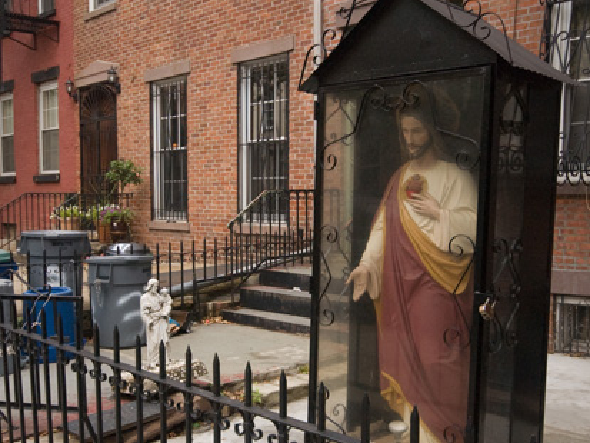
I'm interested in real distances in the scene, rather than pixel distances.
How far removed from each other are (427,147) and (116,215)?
10.3 metres

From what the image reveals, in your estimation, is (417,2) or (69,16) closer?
(417,2)

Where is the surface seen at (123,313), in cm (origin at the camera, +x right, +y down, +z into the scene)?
(-175, 94, 677)

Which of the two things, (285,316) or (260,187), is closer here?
(285,316)

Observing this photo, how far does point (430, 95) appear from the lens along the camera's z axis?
3.02 m

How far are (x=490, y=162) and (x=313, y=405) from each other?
58.7 inches

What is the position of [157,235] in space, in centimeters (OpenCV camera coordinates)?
(-253, 25, 1232)

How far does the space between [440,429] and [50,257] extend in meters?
5.48

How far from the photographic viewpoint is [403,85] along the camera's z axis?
124 inches

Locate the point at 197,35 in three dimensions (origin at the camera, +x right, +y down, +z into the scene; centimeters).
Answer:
(-163, -312, 1134)

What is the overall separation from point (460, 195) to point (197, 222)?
8.81 m

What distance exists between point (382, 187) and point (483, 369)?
1.01m

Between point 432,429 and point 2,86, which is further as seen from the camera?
point 2,86

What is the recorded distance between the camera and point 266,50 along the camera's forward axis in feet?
33.0

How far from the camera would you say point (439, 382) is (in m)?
3.09

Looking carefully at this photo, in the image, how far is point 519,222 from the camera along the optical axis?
3.14 metres

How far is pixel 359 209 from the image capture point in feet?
11.4

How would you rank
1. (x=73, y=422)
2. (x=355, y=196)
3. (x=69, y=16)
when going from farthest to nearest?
1. (x=69, y=16)
2. (x=73, y=422)
3. (x=355, y=196)

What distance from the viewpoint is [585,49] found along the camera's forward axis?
22.6 ft

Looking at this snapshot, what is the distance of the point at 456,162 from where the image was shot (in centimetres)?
298

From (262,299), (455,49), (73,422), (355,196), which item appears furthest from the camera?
(262,299)

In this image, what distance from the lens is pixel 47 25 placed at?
14.8m

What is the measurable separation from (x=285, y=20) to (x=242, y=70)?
117cm
